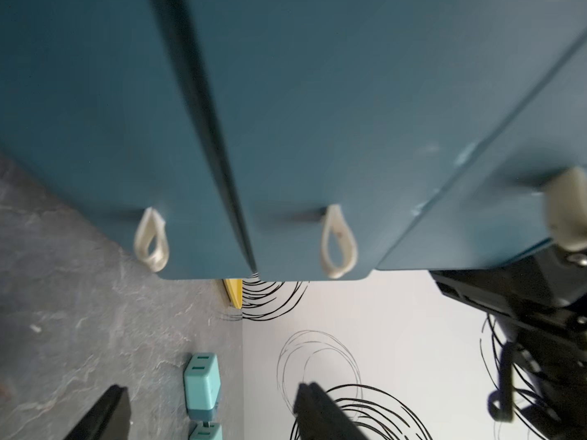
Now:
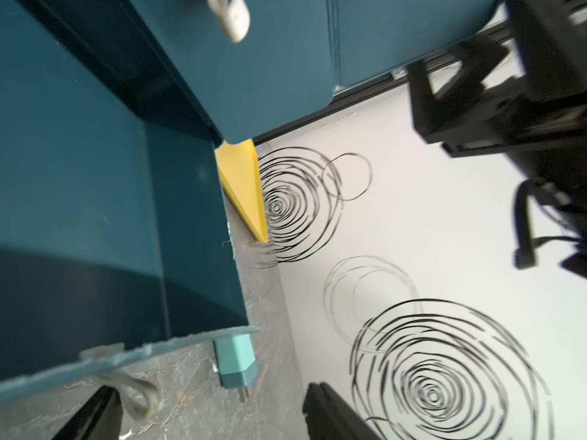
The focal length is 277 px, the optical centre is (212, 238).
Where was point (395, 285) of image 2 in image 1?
[343, 366]
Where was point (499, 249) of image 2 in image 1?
[432, 354]
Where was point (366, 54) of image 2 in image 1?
[409, 259]
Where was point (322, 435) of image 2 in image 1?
on the gripper
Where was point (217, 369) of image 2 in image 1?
out of view
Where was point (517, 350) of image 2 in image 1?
out of view
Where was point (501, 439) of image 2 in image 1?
out of view
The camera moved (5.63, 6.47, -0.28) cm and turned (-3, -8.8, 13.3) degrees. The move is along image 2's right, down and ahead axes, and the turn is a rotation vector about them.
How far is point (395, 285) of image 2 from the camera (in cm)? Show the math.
In image 1: (343, 366)
Lens distortion: small, but non-square pixels can throw off triangulation
Depth ≈ 61.4 cm
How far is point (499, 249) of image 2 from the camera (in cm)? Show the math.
In image 1: (432, 354)
Lens distortion: small, but non-square pixels can throw off triangulation
Depth ≈ 55.2 cm
